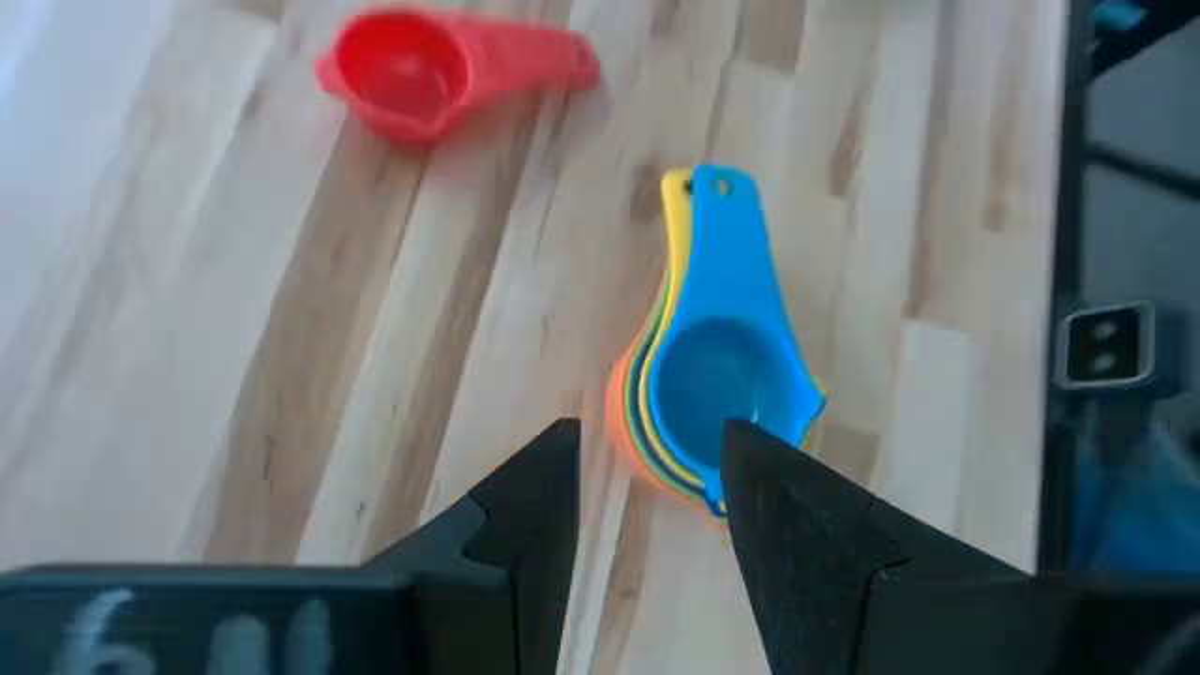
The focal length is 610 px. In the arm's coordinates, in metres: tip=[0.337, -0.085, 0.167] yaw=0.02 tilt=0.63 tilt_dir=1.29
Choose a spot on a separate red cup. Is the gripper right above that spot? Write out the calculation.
Separate red cup: pixel (422, 74)
Where the gripper would land: (547, 479)
Offset right in the image ≈ -0.066 m
Offset up in the image ≈ 0.190 m
Image right, in the arm's axes = (cos(yaw), sin(yaw)) = (cos(0.02), sin(0.02)) = (1.000, 0.020)
Image up, in the arm's axes = (-sin(yaw), cos(yaw)) = (-0.020, 1.000)
Move = offset right * image right + offset up * image up = -0.066 * (1.000, 0.020) + 0.190 * (-0.020, 1.000) = (-0.070, 0.189) m
Target = tip + move = (0.337, -0.085) + (-0.070, 0.189) = (0.267, 0.104) m
Distance to move = sqrt((-0.070)^2 + 0.189^2) = 0.202 m
Lined up (within 0.02 m)? 0.202 >= 0.02, so no
